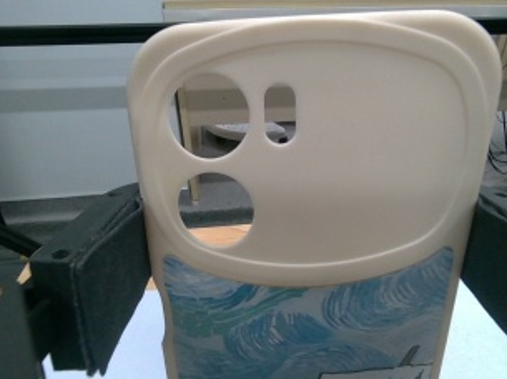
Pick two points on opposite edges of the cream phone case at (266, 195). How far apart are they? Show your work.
Actual size ≈ 7.4 cm
Edge pixels: (142, 195), (477, 195)
Size in the image = 477 - 142 = 335 px
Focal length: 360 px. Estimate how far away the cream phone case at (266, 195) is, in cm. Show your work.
Distance from the camera = focal length · actual size / size in the image = 360 · 7.4 / 335 = 8.0 cm
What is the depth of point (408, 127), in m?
0.072
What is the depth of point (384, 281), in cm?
8.2
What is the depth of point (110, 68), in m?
1.154
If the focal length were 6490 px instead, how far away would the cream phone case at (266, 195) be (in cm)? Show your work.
Distance from the camera = focal length · actual size / size in the image = 6490 · 7.4 / 335 = 143.4 cm
